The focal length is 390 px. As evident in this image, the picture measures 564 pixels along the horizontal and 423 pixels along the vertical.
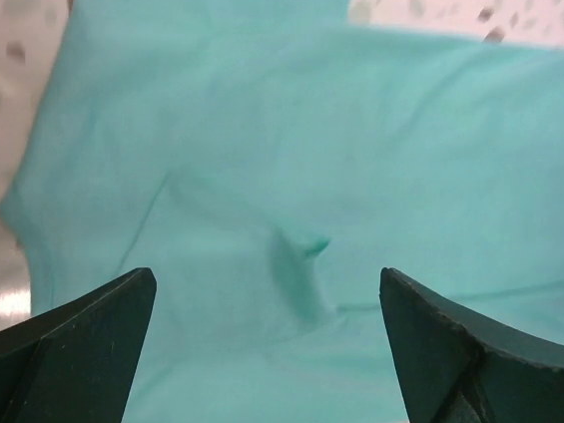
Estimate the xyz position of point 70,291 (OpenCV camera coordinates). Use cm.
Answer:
(-13.9, 5.3, 25.6)

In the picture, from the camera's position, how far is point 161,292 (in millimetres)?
272

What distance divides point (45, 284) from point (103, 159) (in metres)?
0.09

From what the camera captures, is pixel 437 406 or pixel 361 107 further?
pixel 361 107

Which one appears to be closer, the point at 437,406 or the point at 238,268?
the point at 437,406

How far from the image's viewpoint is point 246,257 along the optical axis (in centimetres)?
28.6

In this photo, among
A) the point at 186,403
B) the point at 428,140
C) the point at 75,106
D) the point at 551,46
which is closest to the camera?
the point at 75,106

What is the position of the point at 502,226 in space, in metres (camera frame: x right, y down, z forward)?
(0.201, 0.014, 0.349)

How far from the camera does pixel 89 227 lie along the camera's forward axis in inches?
10.04

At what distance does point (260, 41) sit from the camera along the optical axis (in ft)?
0.90

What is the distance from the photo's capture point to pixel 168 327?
10.85 inches

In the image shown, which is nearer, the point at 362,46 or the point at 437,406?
the point at 437,406

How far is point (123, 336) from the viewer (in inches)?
4.70

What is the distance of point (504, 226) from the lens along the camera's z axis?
350mm

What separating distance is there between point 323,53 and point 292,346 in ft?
0.74

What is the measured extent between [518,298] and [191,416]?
30.9 centimetres

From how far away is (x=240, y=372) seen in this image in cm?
29.3

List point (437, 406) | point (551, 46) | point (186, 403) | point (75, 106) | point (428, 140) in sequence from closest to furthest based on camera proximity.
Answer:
point (437, 406), point (75, 106), point (186, 403), point (428, 140), point (551, 46)

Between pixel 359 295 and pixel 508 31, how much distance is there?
0.858ft

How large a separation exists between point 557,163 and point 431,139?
14.3 centimetres

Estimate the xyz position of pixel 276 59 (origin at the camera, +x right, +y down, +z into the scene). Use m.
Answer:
(-0.004, -0.109, 0.279)

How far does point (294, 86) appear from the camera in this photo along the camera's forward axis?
28.4cm

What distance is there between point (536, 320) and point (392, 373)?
162 mm
